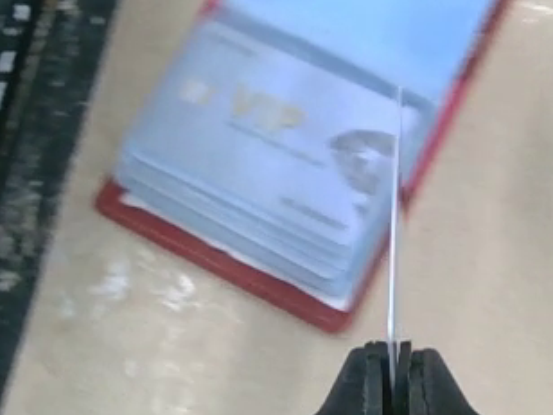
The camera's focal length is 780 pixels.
The surface at [167, 171] is how far from the camera?
That's 28.2 centimetres.
The surface at [166, 317] is how far from the camera?
That's 29.2 centimetres.
The surface at [282, 414] is how far from the camera?
That's 27.7 centimetres.
The surface at [219, 306] is how far from the camera?
That's 28.8 centimetres.
